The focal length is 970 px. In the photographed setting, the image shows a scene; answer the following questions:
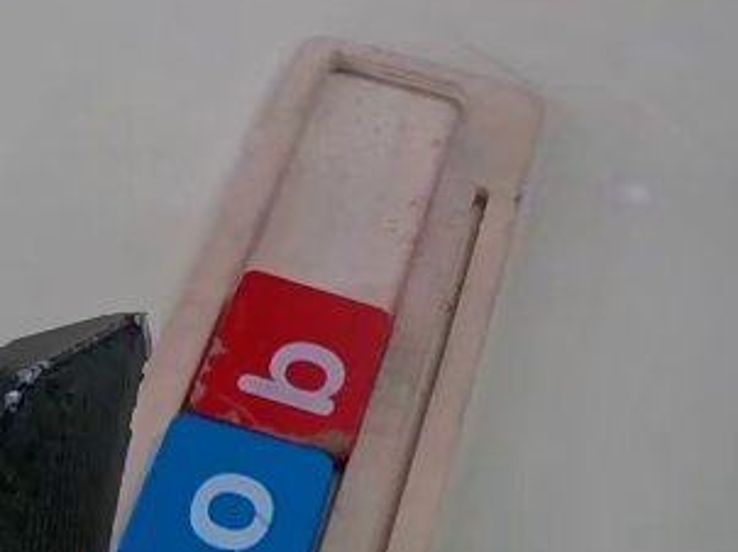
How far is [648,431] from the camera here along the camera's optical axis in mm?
189

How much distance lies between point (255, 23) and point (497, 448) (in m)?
0.12

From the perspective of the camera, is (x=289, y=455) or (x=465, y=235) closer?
(x=289, y=455)

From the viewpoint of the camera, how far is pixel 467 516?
0.586 ft

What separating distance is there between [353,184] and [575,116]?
0.190 ft

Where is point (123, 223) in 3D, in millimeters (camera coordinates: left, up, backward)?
(51, 11, -203)

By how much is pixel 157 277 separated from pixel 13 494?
0.420ft

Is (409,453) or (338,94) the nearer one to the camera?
(409,453)

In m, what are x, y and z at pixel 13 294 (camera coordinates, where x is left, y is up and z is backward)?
(0.071, -0.004, -0.193)

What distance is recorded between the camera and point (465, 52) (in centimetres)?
23.4

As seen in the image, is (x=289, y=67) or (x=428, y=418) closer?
(x=428, y=418)

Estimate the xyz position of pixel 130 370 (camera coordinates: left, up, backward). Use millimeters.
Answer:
(24, -10, -99)

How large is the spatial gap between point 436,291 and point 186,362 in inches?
2.04

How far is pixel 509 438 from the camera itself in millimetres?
187

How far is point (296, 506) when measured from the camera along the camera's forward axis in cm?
16.8

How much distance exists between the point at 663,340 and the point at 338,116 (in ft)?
0.28

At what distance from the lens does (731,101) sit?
0.23m

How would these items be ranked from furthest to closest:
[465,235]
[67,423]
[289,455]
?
[465,235] → [289,455] → [67,423]

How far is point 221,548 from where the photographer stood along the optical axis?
0.16 meters

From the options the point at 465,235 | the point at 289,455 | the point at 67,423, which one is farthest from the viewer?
the point at 465,235

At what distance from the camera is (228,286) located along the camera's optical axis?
7.59 inches

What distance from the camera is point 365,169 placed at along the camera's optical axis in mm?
212

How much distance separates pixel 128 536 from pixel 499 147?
4.53 inches
